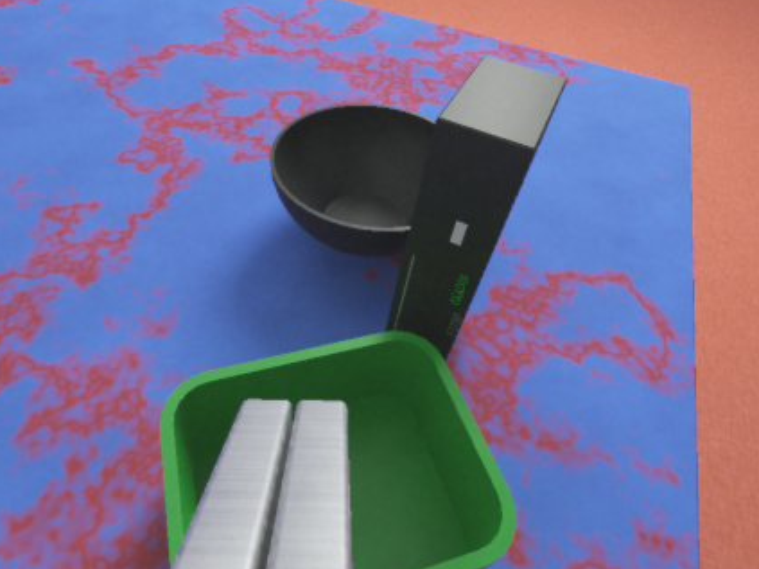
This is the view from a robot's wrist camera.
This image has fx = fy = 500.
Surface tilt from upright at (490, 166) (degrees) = 0°
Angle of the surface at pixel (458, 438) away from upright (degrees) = 0°
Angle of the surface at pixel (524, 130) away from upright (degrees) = 90°
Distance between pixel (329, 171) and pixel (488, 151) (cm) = 22 cm
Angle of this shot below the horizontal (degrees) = 49°
